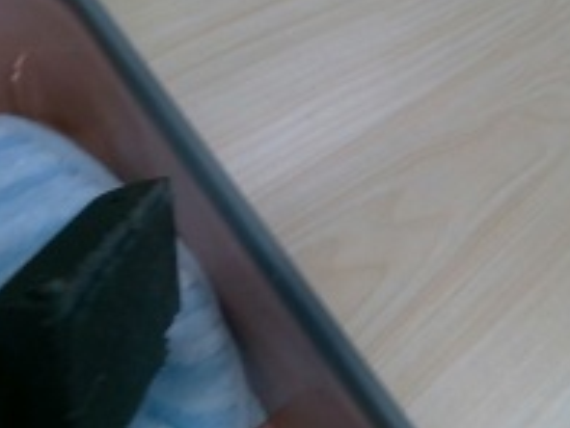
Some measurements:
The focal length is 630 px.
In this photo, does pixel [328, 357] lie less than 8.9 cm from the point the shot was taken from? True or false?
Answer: False
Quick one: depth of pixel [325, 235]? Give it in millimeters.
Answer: It's 267 mm away.
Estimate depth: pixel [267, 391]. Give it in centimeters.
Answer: Maybe 21.1 cm.
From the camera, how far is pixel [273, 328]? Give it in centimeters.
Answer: It's roughly 18.0 cm from the lens.
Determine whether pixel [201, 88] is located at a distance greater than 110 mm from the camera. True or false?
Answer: True
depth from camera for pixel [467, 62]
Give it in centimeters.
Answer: The depth is 32.0 cm.
